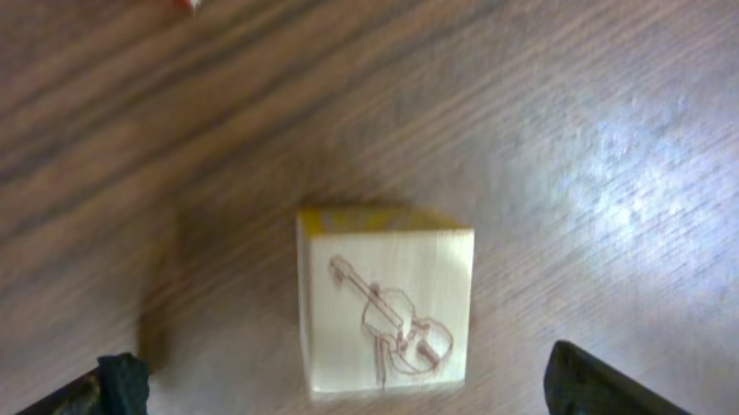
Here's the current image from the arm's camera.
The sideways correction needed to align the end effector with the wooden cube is 0.011 m to the right.
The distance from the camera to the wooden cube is 0.076 m.
